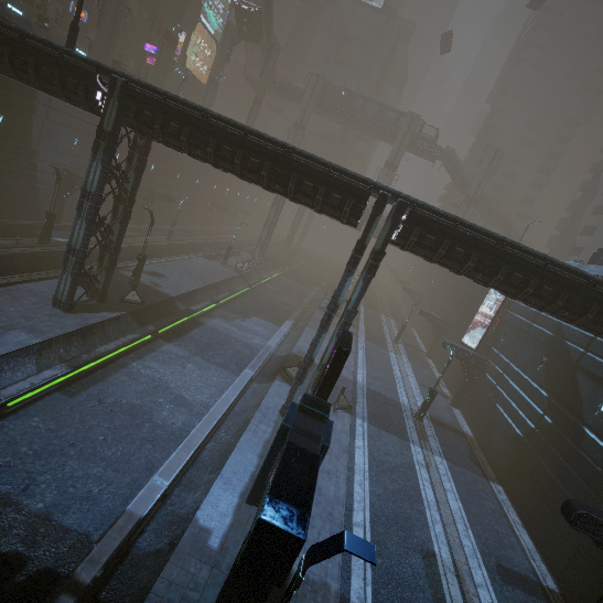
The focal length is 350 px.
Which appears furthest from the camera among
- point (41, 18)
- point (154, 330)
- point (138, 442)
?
point (41, 18)

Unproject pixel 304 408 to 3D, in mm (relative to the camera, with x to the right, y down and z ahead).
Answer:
(132, 3734, 12406)

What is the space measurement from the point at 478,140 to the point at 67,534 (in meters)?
82.3

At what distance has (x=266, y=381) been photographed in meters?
22.4

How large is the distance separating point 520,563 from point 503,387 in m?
11.7

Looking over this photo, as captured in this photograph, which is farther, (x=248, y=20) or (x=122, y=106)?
(x=248, y=20)

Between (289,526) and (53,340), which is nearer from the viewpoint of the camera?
(289,526)

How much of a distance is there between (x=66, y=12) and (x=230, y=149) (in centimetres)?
3744

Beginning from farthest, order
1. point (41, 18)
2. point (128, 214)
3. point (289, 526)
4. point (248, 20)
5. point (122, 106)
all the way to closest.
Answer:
1. point (248, 20)
2. point (41, 18)
3. point (128, 214)
4. point (122, 106)
5. point (289, 526)

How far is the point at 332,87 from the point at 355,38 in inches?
406

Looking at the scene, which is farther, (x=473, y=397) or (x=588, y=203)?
(x=588, y=203)

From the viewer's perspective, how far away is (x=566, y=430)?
17.5 m

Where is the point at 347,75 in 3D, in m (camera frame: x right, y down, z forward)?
(8.67, -42.02, 64.79)

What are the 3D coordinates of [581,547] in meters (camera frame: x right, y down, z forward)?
(11.69, 10.23, 14.51)

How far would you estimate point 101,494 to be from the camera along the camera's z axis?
39.3 ft

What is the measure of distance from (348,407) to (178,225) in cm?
4340

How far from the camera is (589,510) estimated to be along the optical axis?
11140 millimetres

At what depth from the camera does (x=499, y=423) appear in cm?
2304

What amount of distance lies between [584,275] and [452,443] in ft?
45.4

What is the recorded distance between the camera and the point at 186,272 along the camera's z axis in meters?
34.2

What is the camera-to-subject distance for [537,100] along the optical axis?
210ft

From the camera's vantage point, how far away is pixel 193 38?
177 feet

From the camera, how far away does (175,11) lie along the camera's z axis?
134 ft
